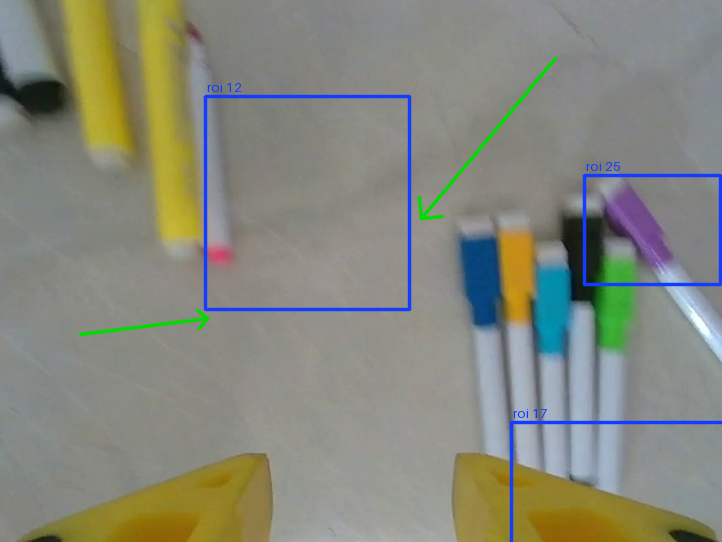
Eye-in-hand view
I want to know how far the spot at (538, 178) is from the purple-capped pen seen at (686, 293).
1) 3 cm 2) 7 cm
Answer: 2) 7 cm
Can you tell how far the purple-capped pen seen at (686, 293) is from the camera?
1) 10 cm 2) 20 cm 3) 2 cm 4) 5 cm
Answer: 2) 20 cm
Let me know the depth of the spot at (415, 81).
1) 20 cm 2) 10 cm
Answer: 1) 20 cm
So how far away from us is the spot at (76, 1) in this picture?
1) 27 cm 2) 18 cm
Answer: 2) 18 cm
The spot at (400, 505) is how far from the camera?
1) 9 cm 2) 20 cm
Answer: 2) 20 cm
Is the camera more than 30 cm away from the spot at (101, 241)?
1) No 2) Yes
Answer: 1) No
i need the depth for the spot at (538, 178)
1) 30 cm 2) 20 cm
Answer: 2) 20 cm
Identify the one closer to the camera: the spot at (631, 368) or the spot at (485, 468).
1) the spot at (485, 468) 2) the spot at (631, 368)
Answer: 1) the spot at (485, 468)
